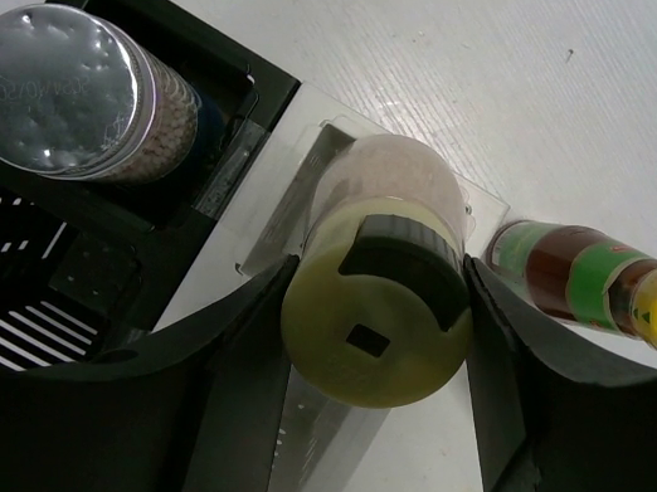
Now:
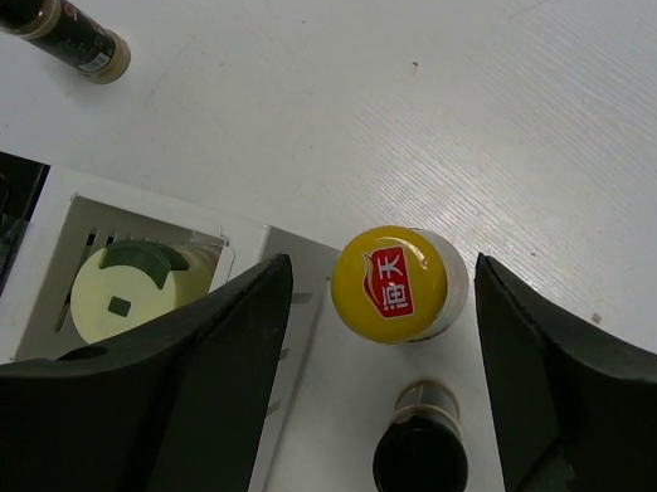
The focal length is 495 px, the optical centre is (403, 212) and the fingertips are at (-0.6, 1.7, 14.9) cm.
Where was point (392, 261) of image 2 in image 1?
out of view
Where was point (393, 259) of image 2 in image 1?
out of view
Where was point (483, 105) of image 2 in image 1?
[619, 111]
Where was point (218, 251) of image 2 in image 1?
[463, 216]
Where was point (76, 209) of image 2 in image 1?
[321, 135]
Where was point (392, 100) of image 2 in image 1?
[541, 79]
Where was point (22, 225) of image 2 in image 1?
[264, 136]
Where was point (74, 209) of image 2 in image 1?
[320, 135]
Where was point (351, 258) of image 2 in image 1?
out of view
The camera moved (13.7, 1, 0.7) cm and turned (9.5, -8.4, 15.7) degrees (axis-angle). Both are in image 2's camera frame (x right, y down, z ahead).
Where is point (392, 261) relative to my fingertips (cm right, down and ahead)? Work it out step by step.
In image 1: out of view, so can't triangulate
Depth by eye ≈ 13.6 cm
Right of the camera = (x - centre x) · depth / focal length = (392 - 403) · 13.6 / 495 = -0.3 cm
Down from the camera = (y - centre y) · depth / focal length = (261 - 212) · 13.6 / 495 = 1.3 cm
From the fingertips = (right, down, depth) - fingertips = (-0.3, 1.3, 13.6) - (-0.6, 1.7, 14.9) = (0.3, -0.4, -1.3) cm
Would the fingertips close on that exact spot? maybe
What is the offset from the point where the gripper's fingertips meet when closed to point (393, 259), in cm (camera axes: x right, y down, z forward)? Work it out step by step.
In image 1: out of view, so can't triangulate
Depth by eye ≈ 13.6 cm
Right of the camera = (x - centre x) · depth / focal length = (393 - 403) · 13.6 / 495 = -0.3 cm
Down from the camera = (y - centre y) · depth / focal length = (259 - 212) · 13.6 / 495 = 1.3 cm
From the fingertips = (right, down, depth) - fingertips = (-0.3, 1.3, 13.6) - (-0.6, 1.7, 14.9) = (0.3, -0.4, -1.3) cm
Would the fingertips close on that exact spot? maybe
